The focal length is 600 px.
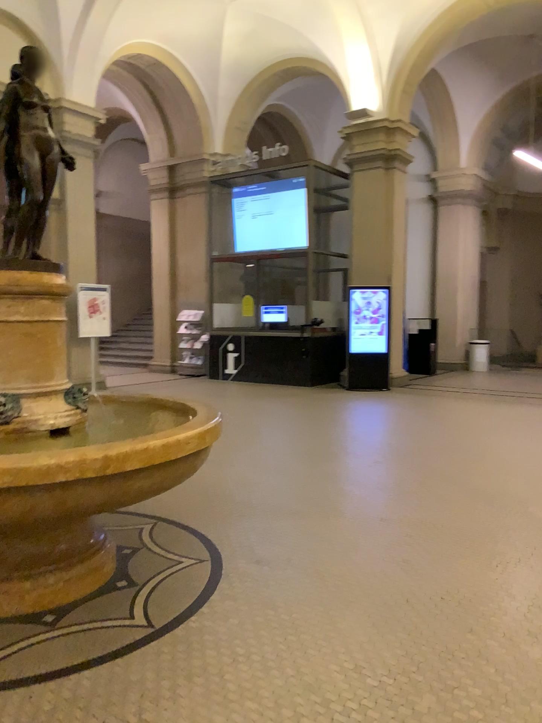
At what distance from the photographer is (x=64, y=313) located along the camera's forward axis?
9.54 feet

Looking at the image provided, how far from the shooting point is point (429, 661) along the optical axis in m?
2.23

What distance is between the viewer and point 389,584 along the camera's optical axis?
2844 millimetres

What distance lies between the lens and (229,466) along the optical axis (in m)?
4.94

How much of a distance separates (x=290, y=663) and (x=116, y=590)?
98cm

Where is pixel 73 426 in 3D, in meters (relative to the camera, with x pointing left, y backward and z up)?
(0.90, -2.75, -0.34)

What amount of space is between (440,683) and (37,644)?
1.53m

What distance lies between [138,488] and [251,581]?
0.83 metres

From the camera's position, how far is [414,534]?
11.5 ft

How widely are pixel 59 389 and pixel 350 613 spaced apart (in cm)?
169

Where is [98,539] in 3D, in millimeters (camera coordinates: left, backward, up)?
(850, -2975, -923)

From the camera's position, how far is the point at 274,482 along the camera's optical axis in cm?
450

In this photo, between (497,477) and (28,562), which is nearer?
(28,562)

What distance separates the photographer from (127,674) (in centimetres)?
214

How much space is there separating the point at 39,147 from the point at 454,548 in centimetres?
296

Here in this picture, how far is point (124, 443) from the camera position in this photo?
233 centimetres

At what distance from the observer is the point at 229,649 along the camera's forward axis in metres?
2.30

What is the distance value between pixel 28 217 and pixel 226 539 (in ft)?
6.63

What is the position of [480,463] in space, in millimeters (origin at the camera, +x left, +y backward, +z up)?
(-1740, -4961, -908)
